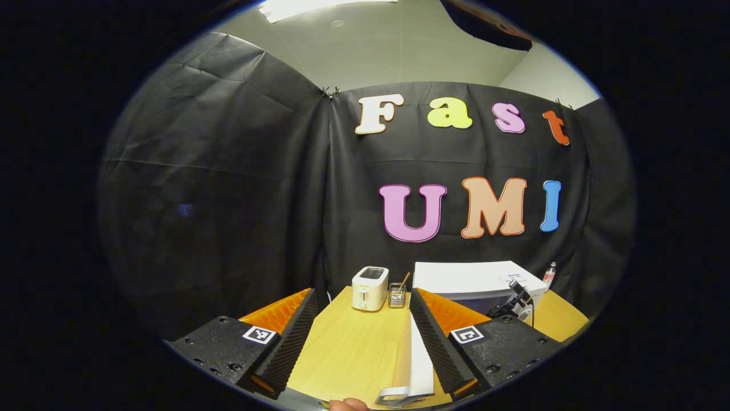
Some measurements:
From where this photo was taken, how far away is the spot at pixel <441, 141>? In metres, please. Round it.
0.77 m.

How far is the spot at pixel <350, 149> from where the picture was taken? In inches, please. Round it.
37 in.

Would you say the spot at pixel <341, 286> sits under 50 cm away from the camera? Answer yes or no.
No.

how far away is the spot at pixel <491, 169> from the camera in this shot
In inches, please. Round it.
27 in.

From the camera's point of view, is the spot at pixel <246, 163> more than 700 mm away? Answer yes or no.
No.

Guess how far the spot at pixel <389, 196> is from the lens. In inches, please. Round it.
33 in.

